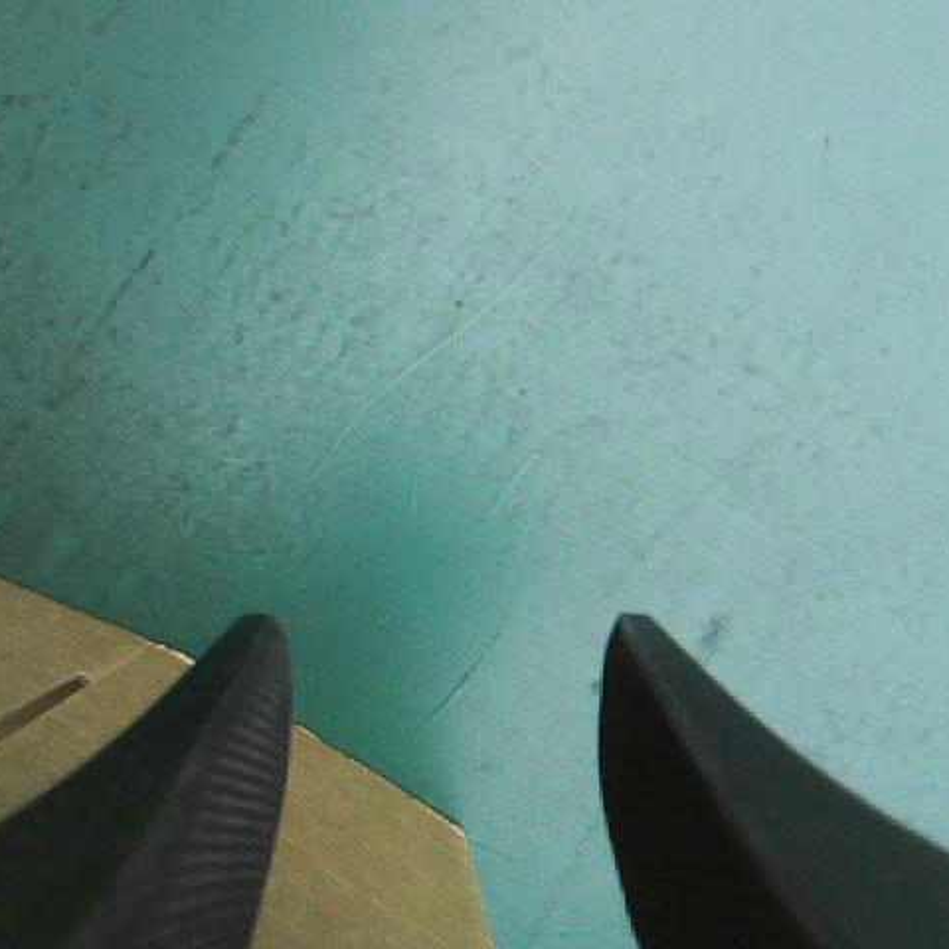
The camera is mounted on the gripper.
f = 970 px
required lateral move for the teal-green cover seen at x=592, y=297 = right
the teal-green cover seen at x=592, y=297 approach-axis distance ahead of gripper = 17.6 cm
